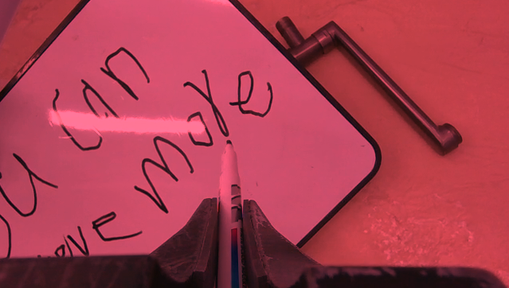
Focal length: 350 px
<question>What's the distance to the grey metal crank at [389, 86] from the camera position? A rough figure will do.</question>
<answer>~14 inches</answer>
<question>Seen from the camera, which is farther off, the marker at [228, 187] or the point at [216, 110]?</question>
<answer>The point at [216, 110]</answer>
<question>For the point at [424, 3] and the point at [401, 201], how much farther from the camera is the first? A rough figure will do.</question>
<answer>~2 inches</answer>
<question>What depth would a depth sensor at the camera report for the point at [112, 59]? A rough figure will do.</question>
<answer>~12 inches</answer>
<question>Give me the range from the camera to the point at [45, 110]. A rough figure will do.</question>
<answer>~12 inches</answer>
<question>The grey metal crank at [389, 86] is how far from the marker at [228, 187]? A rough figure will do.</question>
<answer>~11 inches</answer>
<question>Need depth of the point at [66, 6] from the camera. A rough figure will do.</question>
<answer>~24 inches</answer>
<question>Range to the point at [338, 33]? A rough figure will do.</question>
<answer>~16 inches</answer>
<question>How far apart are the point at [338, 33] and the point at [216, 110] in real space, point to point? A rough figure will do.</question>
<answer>~7 inches</answer>
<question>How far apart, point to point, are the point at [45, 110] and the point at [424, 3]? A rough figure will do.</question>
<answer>~16 inches</answer>
